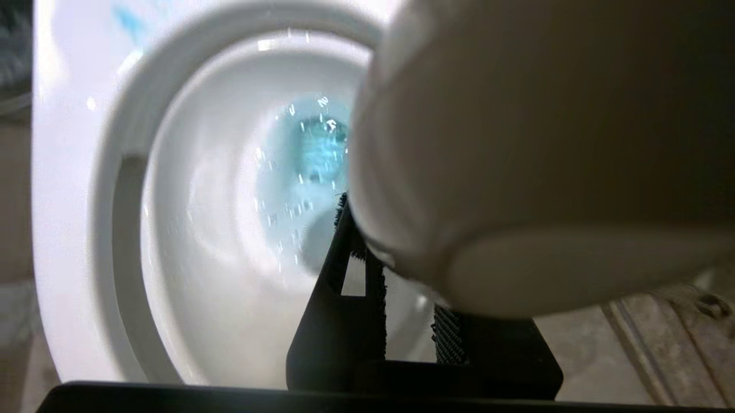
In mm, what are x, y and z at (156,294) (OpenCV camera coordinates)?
(-194, 80, 337)

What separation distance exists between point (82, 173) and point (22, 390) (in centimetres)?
72.1

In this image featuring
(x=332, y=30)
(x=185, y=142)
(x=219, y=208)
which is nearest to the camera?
(x=332, y=30)

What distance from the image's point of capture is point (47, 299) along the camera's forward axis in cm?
27.3

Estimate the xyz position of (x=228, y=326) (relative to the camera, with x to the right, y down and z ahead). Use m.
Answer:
(-0.147, 0.124, 0.386)

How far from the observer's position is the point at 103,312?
0.281 m

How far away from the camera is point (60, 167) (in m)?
0.265

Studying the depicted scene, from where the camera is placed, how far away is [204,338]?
1.194 feet

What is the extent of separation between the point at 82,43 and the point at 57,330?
0.691ft

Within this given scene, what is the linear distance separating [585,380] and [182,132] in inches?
32.07

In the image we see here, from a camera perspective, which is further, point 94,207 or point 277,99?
point 277,99

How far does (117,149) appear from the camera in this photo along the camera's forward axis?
28.2 centimetres

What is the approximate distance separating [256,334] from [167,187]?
6.97 inches

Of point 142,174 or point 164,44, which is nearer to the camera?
point 164,44

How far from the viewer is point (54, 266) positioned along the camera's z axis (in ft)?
0.890

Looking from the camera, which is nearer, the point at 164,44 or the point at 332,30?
the point at 164,44

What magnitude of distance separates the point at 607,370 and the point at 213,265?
29.66 inches

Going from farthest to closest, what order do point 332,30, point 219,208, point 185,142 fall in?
point 219,208 > point 185,142 > point 332,30

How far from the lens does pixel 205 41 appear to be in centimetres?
28.9

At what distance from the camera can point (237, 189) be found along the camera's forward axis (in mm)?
412

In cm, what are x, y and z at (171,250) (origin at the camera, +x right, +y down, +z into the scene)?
(-19.0, 4.2, 35.6)

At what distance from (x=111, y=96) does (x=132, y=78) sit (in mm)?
19

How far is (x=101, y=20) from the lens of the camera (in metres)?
0.255
